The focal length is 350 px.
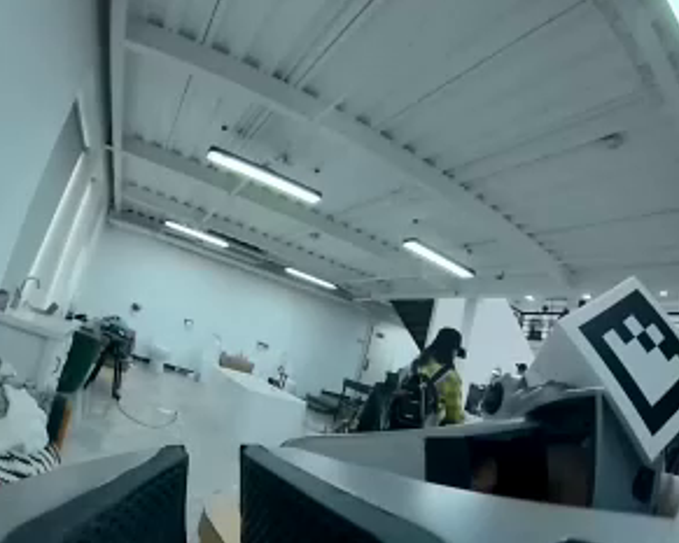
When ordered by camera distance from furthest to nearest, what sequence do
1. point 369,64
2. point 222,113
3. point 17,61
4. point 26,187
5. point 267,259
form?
point 267,259 → point 222,113 → point 369,64 → point 26,187 → point 17,61

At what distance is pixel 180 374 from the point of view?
398.1 centimetres

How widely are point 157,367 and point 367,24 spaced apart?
408.9 cm

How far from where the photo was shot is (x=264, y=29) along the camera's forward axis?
6.451 ft

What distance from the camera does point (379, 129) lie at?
2.764 meters

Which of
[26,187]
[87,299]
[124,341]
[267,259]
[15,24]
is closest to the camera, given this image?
[15,24]

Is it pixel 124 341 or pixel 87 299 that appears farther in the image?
pixel 87 299

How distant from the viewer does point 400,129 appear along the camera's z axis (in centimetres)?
272.2

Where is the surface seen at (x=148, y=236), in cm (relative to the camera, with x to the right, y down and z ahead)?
(-239.8, -46.8, 402.6)

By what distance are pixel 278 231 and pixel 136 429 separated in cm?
302.8

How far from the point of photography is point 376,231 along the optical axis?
4612 millimetres

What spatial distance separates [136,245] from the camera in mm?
3931

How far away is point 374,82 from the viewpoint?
7.610 feet

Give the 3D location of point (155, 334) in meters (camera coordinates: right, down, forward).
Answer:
(-2.225, 0.801, 3.892)

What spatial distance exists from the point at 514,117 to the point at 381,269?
3058mm

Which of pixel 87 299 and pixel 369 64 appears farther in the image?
pixel 87 299

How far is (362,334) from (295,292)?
1.218 metres

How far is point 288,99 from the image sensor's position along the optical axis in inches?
92.14

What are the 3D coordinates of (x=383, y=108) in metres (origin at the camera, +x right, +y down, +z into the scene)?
(0.363, -1.168, 2.537)

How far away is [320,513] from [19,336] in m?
2.087

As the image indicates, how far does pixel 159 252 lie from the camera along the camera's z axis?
407.2 centimetres

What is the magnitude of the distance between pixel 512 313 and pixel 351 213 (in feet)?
9.622
